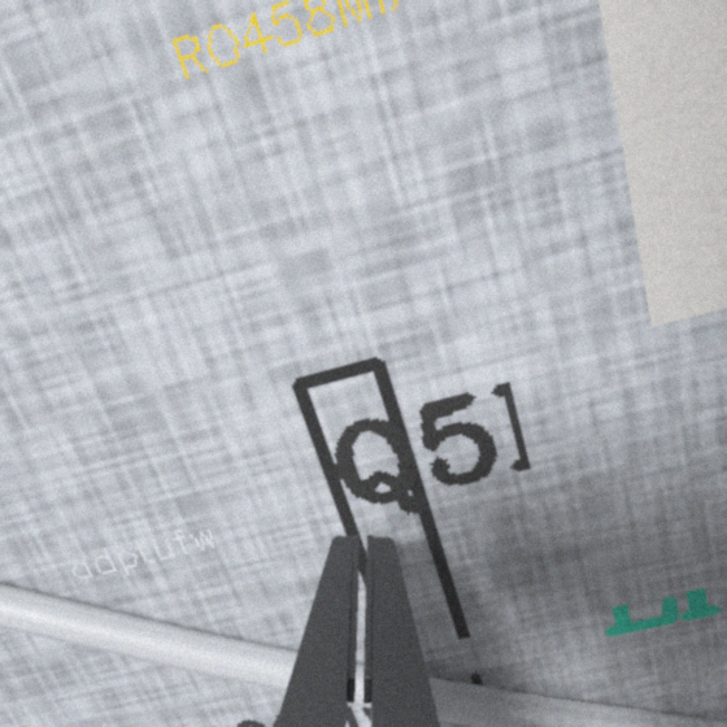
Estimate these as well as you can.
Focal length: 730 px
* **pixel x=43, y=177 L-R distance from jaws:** 46 millimeters left
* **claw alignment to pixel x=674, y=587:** 55 millimeters right and 20 millimeters down
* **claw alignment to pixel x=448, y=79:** 11 millimeters right and 63 millimeters up
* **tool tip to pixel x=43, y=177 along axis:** 22 millimeters
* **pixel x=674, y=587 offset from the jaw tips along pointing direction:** 11 millimeters
